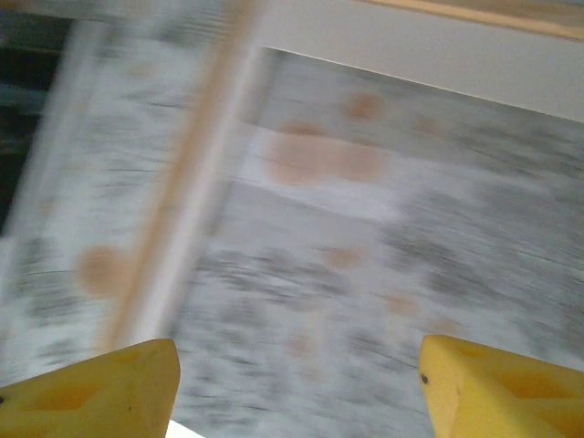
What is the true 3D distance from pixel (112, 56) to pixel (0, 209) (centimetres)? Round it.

16 cm

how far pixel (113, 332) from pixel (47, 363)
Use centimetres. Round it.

6 cm

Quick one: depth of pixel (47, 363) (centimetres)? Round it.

26 cm

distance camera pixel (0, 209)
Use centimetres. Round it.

29 cm

